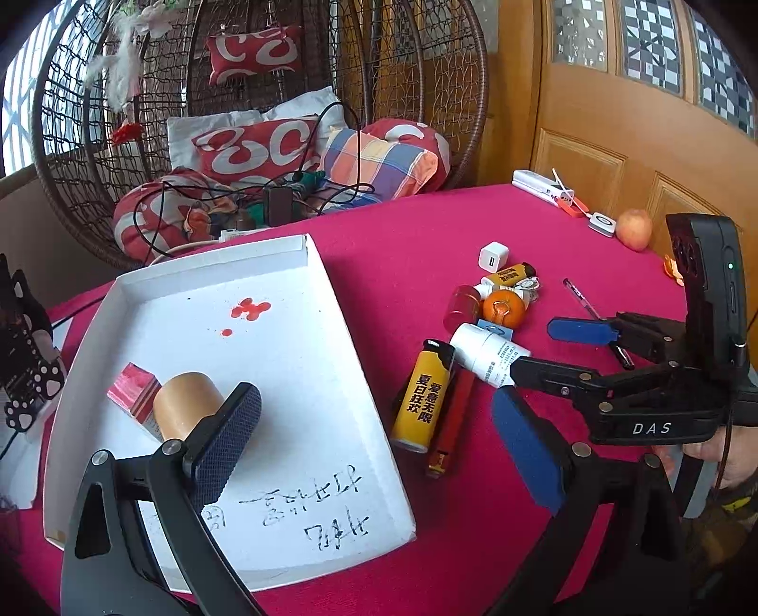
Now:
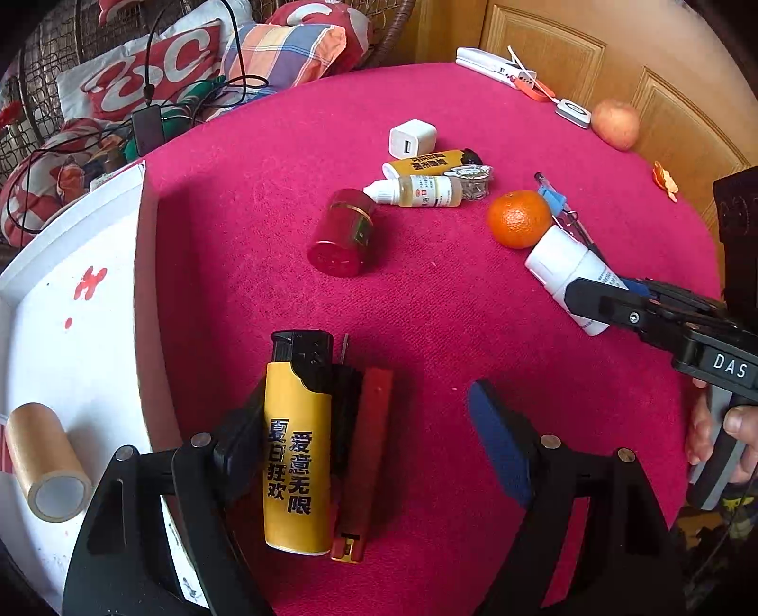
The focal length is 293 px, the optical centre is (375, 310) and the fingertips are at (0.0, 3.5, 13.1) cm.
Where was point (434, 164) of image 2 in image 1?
[511, 276]
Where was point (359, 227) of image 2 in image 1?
[475, 307]
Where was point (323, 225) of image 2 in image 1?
[455, 304]
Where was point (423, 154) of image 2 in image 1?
[503, 269]
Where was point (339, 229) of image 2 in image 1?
[464, 306]
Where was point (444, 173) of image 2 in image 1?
[516, 284]
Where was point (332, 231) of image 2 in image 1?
[460, 307]
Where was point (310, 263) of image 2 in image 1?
[443, 326]
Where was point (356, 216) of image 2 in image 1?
[472, 301]
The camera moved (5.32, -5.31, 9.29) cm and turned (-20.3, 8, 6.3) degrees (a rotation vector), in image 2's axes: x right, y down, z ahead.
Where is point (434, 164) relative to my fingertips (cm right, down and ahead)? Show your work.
In image 1: (511, 276)
Lens distortion: too large to triangulate
Depth by eye ≈ 18.7 cm
Right of the camera ≈ 4.2 cm
Down from the camera ≈ -10.4 cm
From the fingertips = (right, down, depth) − fingertips = (4.2, -10.4, 18.7) − (0.0, 3.5, 13.1) = (4.2, -13.9, 5.6) cm
Would the fingertips close on that exact spot? no
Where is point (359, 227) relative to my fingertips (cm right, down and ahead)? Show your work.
In image 1: (475, 307)
Lens distortion: too large to triangulate
Depth by eye ≈ 13.8 cm
Right of the camera = (x − centre x) × depth / focal length = (359 − 375) × 13.8 / 293 = -0.8 cm
Down from the camera = (y − centre y) × depth / focal length = (227 − 310) × 13.8 / 293 = -3.9 cm
From the fingertips = (right, down, depth) − fingertips = (-0.8, -3.9, 13.8) − (0.0, 3.5, 13.1) = (-0.8, -7.4, 0.7) cm
Would the fingertips close on that exact spot? no
